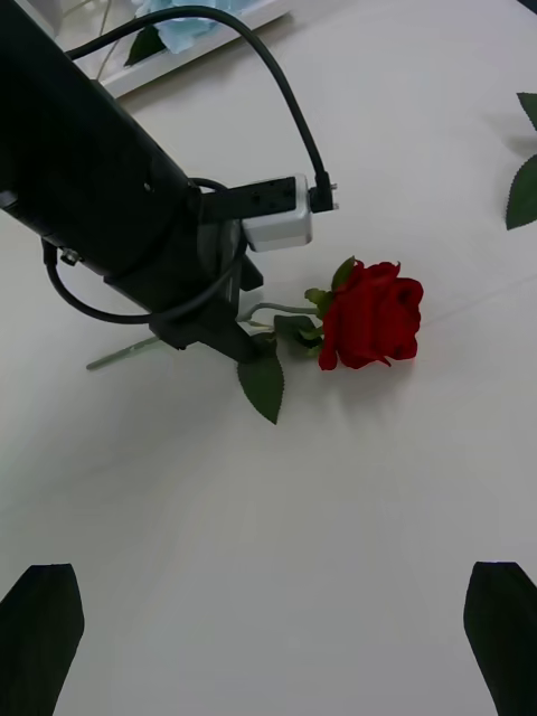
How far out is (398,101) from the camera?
457 mm

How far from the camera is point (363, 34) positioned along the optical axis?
51.8 centimetres

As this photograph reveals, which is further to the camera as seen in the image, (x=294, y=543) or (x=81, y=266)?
(x=81, y=266)

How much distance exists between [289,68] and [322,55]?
4.2 cm

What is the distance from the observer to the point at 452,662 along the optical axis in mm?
259

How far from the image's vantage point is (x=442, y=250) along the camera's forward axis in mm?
372

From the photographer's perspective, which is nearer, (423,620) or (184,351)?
(423,620)

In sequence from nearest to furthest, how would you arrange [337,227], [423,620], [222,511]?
1. [423,620]
2. [222,511]
3. [337,227]

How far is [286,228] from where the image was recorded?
0.26 metres

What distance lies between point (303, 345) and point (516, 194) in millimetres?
219

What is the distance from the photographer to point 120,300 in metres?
0.45

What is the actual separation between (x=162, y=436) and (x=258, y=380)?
0.309 ft

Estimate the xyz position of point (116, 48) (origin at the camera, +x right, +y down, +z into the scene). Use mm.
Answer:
(-214, -458, 639)

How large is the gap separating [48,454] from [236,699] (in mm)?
249

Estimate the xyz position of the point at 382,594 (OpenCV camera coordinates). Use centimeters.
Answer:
(7.7, 15.2, 28.3)

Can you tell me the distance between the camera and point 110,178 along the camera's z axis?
22.1 centimetres

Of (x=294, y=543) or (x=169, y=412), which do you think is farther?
(x=169, y=412)

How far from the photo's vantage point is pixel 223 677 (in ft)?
0.94

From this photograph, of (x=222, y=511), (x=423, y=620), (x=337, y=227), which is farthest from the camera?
(x=337, y=227)

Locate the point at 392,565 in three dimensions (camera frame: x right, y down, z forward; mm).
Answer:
(85, 136, 288)

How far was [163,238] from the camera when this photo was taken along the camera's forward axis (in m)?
0.26

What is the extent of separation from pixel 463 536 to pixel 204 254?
246 millimetres

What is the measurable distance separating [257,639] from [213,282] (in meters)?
0.24
